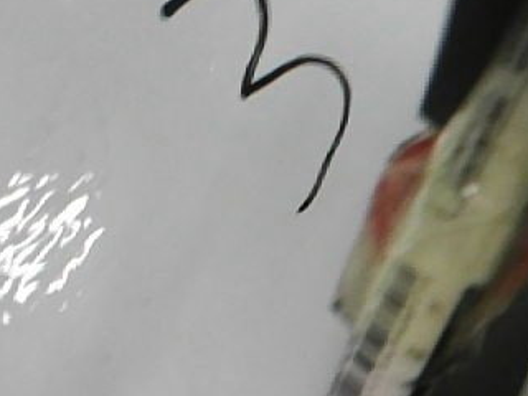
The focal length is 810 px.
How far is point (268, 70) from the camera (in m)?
0.273
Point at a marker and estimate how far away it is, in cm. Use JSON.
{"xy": [452, 208], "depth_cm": 11.3}
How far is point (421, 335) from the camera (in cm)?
11.7
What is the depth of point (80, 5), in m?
0.246
